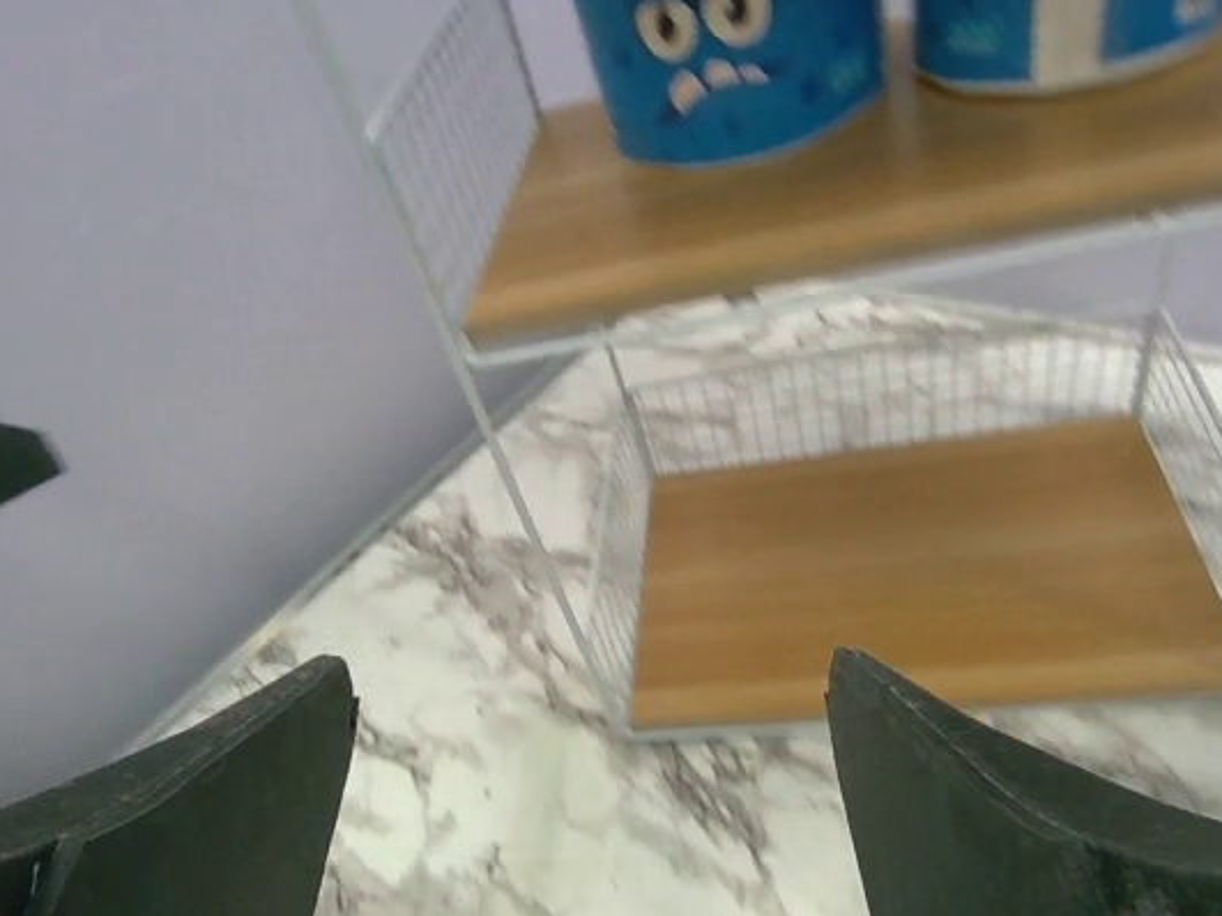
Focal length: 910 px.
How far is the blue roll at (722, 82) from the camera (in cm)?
33.7
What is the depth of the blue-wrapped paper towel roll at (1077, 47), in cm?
29.1
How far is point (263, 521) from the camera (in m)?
0.64
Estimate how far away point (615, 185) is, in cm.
35.2
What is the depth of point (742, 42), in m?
0.30
